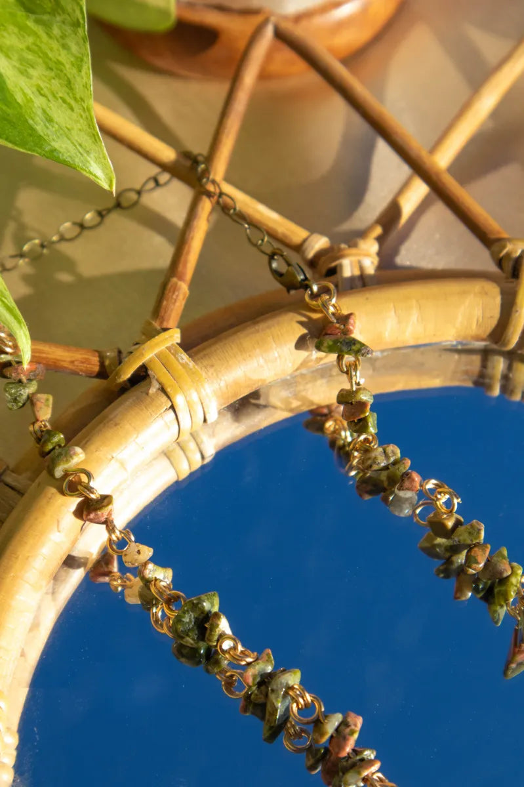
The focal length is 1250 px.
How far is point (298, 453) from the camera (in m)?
0.33
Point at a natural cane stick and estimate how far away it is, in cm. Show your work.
Position in the image: (216, 165)
Endpoints: (162, 326), (268, 19)
Size in the image = sqrt((268 - 162)**2 + (326 - 19)**2) = 325 px
Physical size ~ 8.8 cm
Depth = focal length * physical size / size in the image = 1250 * 8.8 / 325 = 33.8 cm
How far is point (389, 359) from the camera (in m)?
0.34
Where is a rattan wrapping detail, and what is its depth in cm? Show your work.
Position in the image: (172, 379)
Endpoints: (140, 345), (212, 420)
Size in the image = sqrt((212 - 140)**2 + (420 - 345)**2) = 104 px
Physical size ~ 2.5 cm
Depth = focal length * physical size / size in the image = 1250 * 2.5 / 104 = 30.0 cm
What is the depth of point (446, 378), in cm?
34.0
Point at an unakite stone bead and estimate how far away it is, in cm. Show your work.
Position in the image: (279, 702)
Endpoints: (267, 741), (288, 669)
Size in the image = sqrt((288 - 267)**2 + (741 - 669)**2) = 75 px
Physical size ~ 1.7 cm
Depth = focal length * physical size / size in the image = 1250 * 1.7 / 75 = 28.3 cm
